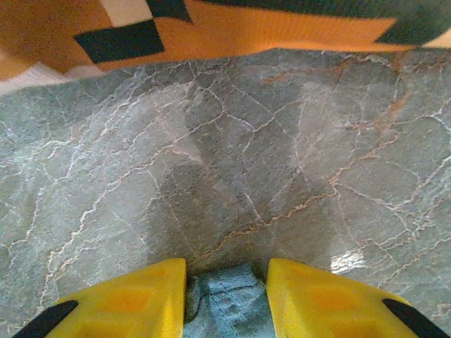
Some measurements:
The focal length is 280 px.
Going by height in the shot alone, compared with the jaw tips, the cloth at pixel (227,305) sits lower.
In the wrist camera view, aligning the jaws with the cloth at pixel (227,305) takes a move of 0.00m to the left and 0.01m down.
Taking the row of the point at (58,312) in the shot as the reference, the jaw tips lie above it.
